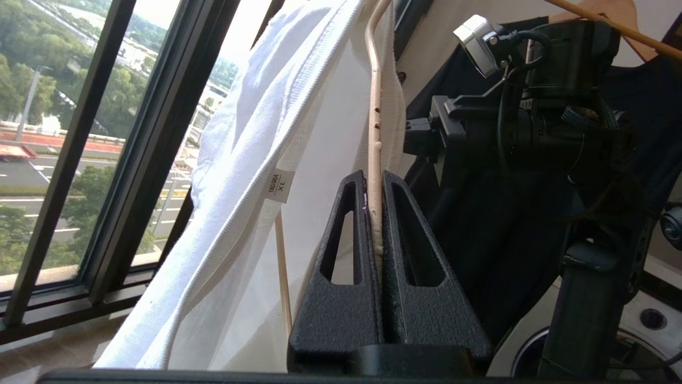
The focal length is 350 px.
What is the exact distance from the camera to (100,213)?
27.27 inches

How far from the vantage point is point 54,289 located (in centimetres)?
68.3

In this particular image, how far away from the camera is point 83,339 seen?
670mm

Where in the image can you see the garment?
(250, 133)

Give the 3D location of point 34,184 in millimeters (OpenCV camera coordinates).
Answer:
(-479, -19, 535)

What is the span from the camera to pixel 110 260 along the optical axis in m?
0.67

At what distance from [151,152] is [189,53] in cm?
19.4

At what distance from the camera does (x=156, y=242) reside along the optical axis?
821mm

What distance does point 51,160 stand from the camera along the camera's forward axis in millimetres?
536

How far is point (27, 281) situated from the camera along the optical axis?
1.811ft

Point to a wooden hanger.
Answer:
(613, 10)

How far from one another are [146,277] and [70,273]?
0.15 meters

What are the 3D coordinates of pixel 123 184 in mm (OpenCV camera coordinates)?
(-422, -23, 667)

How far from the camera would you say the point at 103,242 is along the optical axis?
68.6 cm
